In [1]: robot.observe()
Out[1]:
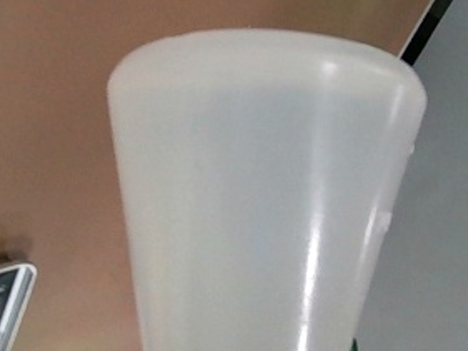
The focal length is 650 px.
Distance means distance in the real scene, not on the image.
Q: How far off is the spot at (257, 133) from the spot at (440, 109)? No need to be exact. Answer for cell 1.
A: ~134 cm
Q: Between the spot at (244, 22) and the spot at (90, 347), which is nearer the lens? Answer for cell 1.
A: The spot at (244, 22)
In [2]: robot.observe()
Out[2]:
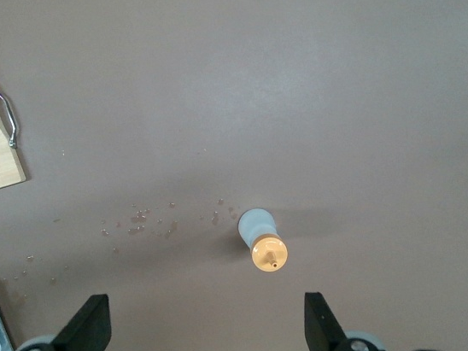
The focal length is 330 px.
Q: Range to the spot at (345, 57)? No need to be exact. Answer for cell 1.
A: ~13 cm
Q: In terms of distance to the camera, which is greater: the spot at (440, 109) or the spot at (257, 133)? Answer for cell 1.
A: The spot at (440, 109)
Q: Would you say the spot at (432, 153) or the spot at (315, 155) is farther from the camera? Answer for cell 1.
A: The spot at (432, 153)
